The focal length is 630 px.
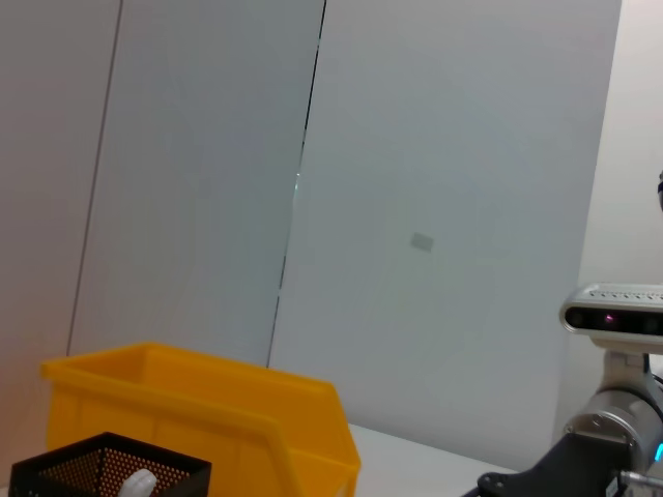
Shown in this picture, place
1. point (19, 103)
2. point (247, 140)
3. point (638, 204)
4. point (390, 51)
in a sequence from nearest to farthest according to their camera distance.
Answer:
point (19, 103), point (247, 140), point (390, 51), point (638, 204)

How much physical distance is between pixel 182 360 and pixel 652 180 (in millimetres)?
2051

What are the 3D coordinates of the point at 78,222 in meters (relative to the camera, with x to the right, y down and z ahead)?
(-0.213, -0.025, 0.549)

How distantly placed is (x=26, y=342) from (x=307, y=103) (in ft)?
1.811

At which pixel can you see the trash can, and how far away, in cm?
(208,415), 41.8 cm

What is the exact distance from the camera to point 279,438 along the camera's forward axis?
404 millimetres

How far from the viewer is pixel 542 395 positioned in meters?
0.813

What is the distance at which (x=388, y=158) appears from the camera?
0.890m

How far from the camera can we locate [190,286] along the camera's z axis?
28.33 inches

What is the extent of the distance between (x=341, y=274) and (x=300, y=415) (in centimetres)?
38.9

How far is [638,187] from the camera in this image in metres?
2.180

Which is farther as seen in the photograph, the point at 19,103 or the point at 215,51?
the point at 215,51

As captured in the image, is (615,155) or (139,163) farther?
(615,155)

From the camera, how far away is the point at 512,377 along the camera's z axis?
0.825m

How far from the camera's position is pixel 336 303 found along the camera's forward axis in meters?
0.908

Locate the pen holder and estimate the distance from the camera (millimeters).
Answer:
[105,471], 366 millimeters

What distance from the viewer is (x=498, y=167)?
841 millimetres

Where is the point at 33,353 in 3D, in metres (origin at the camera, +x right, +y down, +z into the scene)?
(-0.239, 0.084, 0.523)

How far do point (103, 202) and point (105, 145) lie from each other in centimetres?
5.1
